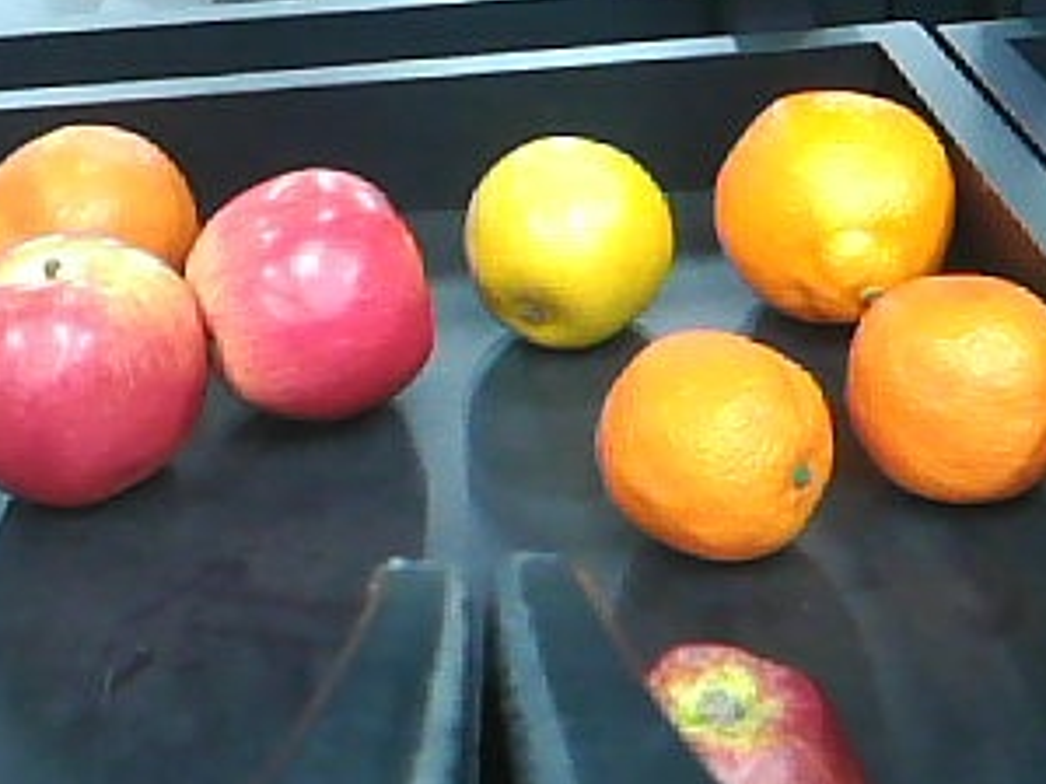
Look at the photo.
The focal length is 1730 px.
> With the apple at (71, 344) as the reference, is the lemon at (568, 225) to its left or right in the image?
Right
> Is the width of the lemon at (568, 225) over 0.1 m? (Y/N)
N
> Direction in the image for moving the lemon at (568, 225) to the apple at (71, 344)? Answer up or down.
Down
